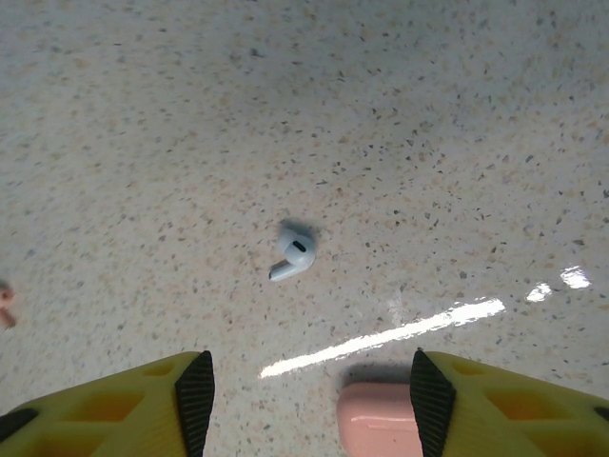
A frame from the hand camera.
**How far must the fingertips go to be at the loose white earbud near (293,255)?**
Approximately 9.5 cm.

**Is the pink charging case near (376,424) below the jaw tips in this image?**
Yes.

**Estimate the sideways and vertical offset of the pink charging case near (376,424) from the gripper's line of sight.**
About 3.5 cm right and 10.5 cm down.

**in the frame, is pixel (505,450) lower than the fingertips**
Yes.

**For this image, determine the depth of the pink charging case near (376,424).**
Its depth is about 19.5 cm.

